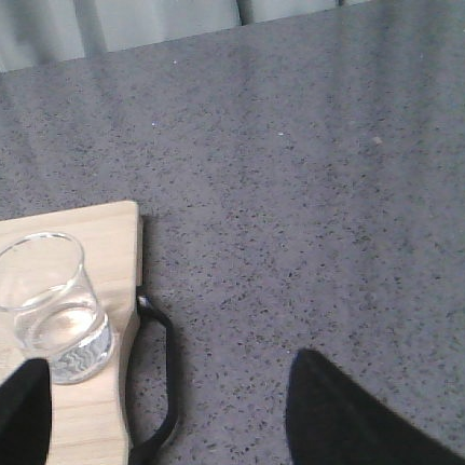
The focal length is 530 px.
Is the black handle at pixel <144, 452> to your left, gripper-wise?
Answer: Yes.
